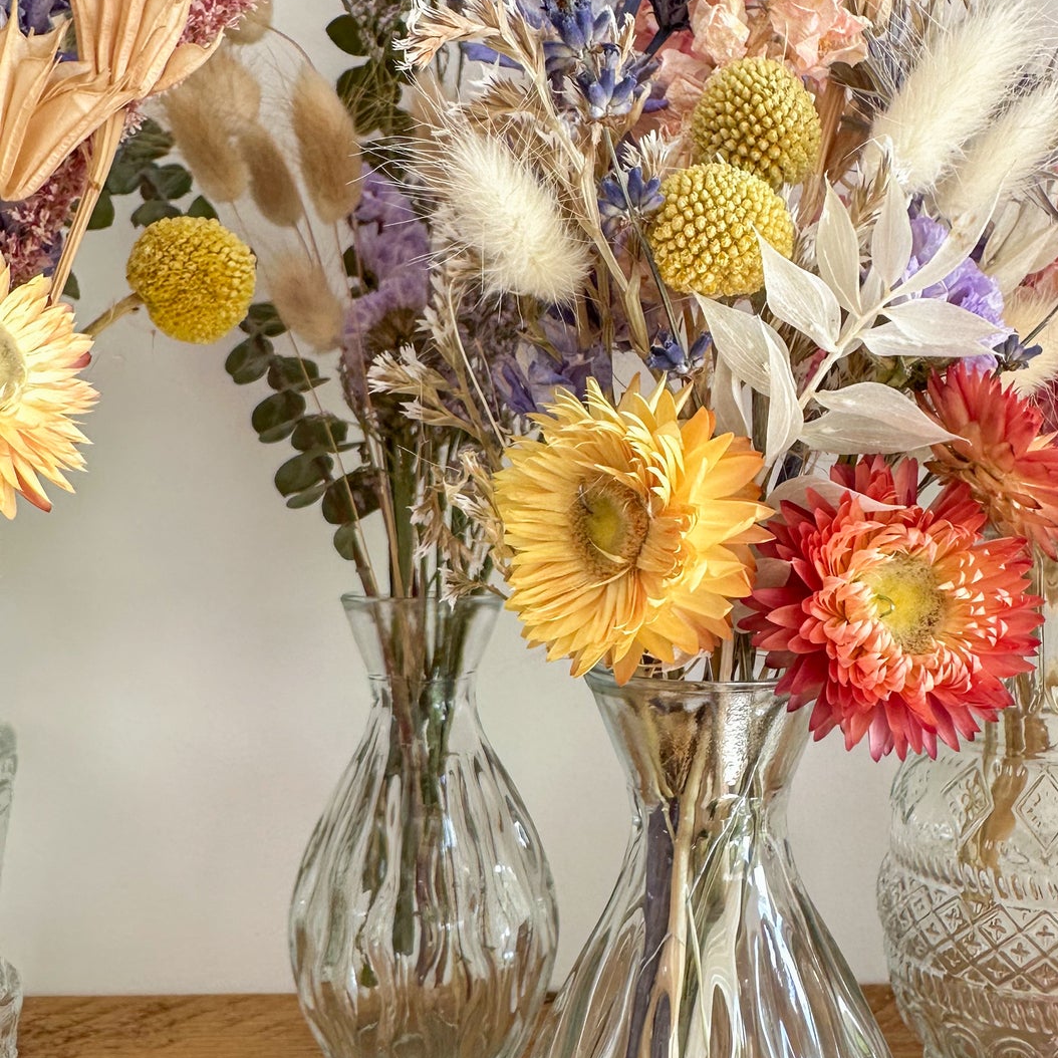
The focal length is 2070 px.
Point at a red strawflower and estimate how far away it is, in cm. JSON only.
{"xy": [894, 610], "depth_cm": 34.0}
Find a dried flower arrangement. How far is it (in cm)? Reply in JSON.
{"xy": [743, 235], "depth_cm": 33.5}
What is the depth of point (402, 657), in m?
0.495
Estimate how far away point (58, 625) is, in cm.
56.4
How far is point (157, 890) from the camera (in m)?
0.571
